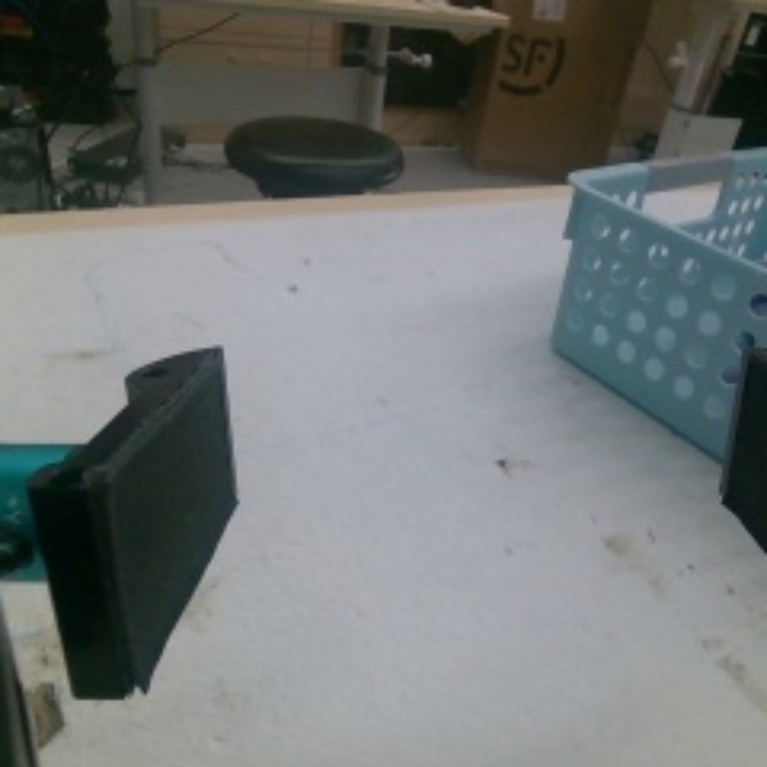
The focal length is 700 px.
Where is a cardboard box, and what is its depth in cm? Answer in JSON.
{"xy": [551, 68], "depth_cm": 245.0}
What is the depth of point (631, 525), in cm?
24.9
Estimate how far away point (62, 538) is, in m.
0.066
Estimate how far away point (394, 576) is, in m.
0.215
